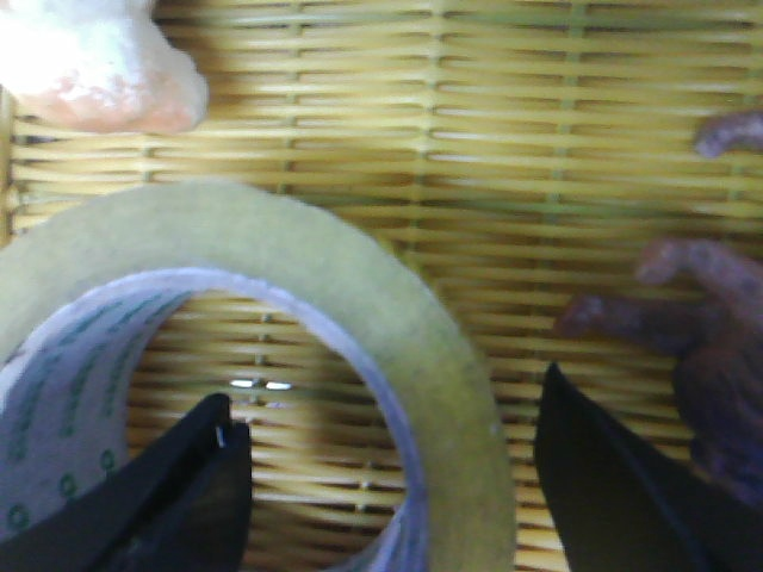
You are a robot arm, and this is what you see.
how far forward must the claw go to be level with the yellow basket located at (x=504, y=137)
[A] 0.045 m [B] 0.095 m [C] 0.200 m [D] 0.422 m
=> A
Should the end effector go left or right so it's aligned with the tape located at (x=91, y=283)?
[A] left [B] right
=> A
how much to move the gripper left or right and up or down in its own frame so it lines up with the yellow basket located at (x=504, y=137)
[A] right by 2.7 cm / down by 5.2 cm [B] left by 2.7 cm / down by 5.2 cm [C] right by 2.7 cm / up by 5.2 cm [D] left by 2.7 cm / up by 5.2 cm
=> C
